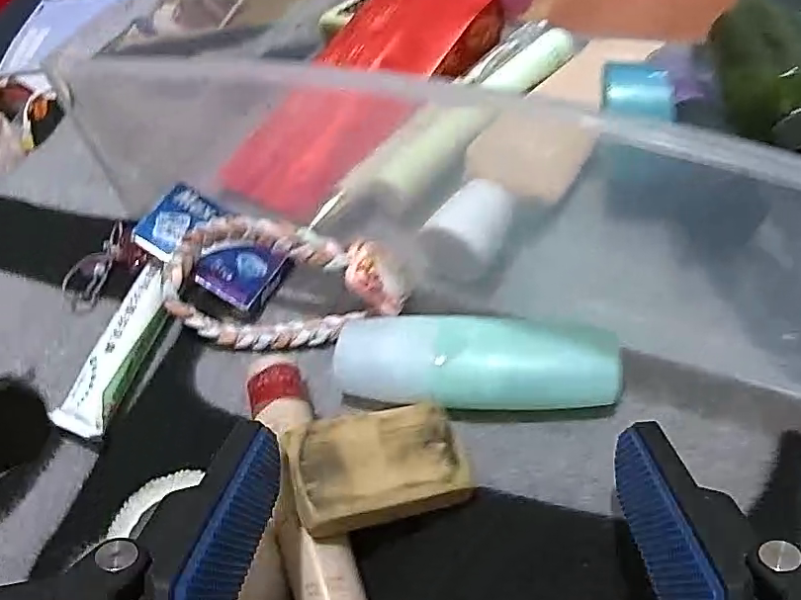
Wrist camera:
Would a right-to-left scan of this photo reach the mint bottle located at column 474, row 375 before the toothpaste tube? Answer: yes
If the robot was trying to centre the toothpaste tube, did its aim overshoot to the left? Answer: no
